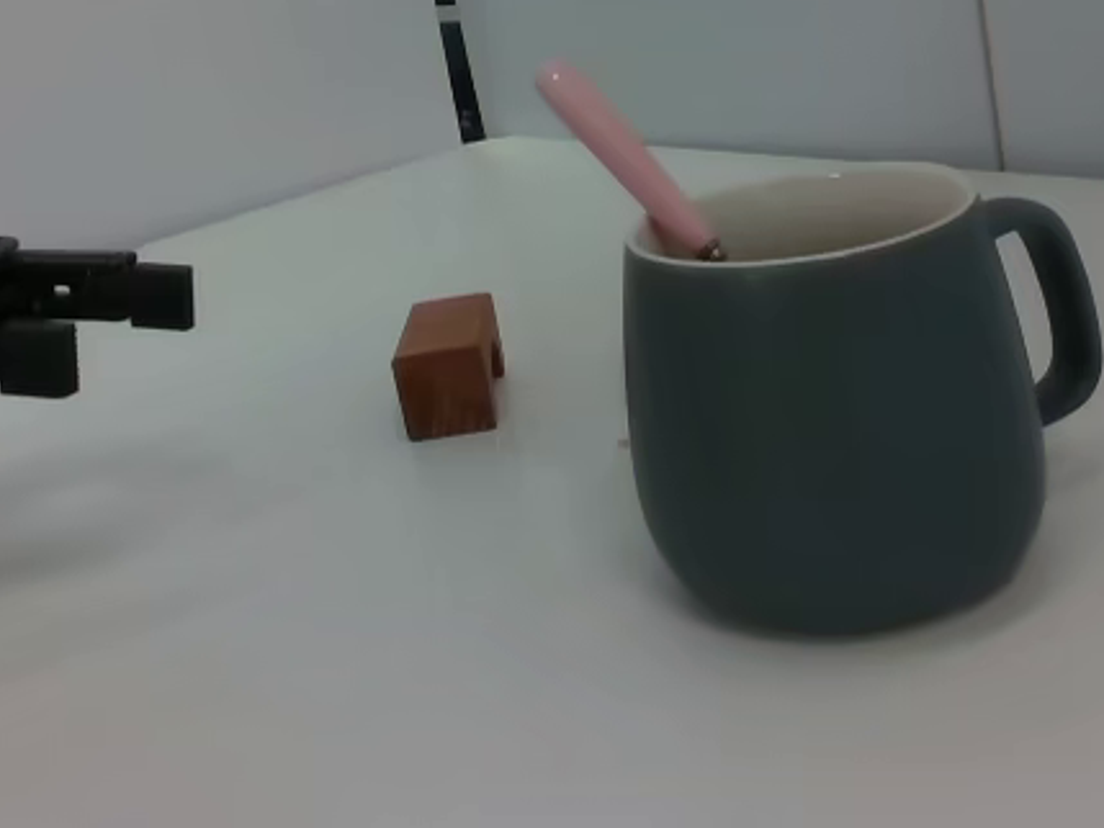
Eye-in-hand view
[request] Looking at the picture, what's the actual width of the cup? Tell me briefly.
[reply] 12.1 centimeters
